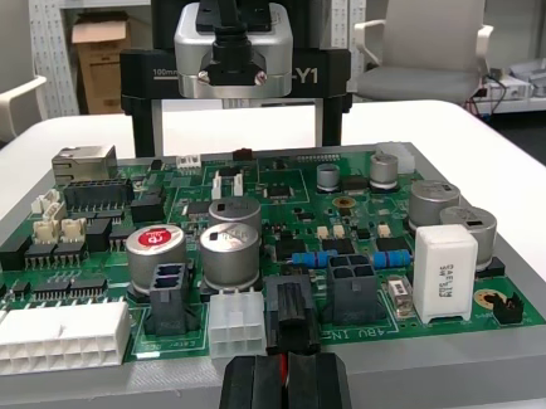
### Across, is the white relay at (445, 256) bigger than 4 cm?
Options: Yes | No
No

### In this picture, how far from the camera is the black plug at (292, 308)?
Options: 6 cm | 12 cm
12 cm

